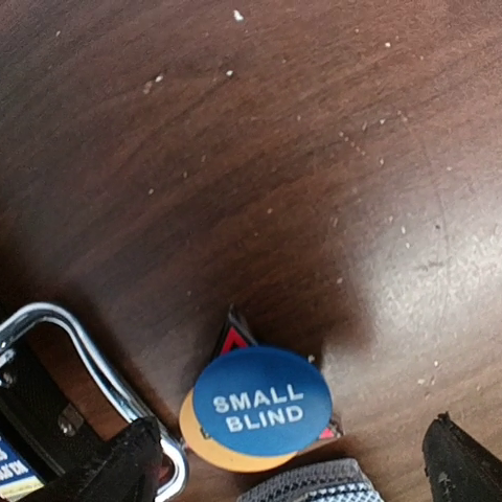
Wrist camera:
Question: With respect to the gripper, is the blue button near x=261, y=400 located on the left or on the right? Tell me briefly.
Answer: The blue button near x=261, y=400? left.

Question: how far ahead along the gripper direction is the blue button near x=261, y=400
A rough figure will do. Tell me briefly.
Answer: Looks like 19 mm.

